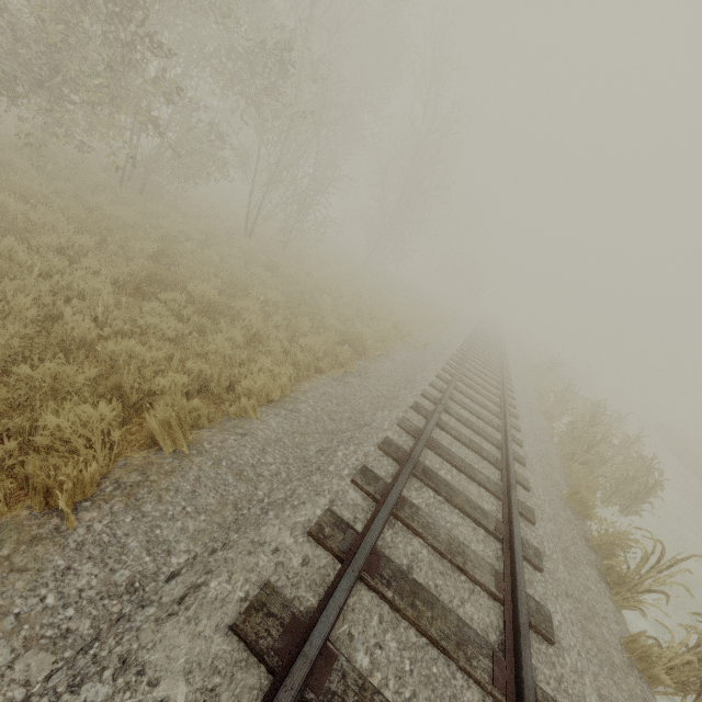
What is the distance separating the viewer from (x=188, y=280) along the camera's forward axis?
8.12 m

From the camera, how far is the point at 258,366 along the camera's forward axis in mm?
5555

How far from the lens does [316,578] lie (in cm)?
284

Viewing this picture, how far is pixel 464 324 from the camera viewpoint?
25.3 m

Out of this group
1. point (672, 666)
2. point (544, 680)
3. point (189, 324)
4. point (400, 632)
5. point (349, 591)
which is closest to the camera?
point (349, 591)

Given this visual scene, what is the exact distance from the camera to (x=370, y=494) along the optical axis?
398 cm

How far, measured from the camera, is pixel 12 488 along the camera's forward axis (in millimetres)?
2908

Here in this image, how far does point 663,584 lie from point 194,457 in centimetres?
668

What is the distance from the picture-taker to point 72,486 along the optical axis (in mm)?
2553

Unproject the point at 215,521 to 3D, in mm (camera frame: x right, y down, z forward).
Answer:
(-1157, 1457, 2998)

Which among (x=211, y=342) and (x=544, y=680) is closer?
(x=544, y=680)

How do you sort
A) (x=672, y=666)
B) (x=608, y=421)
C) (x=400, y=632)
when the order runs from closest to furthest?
1. (x=400, y=632)
2. (x=672, y=666)
3. (x=608, y=421)

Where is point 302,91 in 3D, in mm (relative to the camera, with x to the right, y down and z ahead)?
(-2039, -10838, 14664)

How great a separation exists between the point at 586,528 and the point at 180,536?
7252 mm

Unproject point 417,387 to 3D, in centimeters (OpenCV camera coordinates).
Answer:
(151, 84, 800)

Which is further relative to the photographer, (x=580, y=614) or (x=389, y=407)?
(x=389, y=407)

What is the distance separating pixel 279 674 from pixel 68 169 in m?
13.1

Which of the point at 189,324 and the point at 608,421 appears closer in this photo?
the point at 189,324

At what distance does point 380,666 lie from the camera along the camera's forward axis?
2500 mm

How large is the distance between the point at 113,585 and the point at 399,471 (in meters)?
3.19

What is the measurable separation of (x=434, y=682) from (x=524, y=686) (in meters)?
0.70

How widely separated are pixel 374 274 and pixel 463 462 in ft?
68.2

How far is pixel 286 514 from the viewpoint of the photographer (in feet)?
10.6
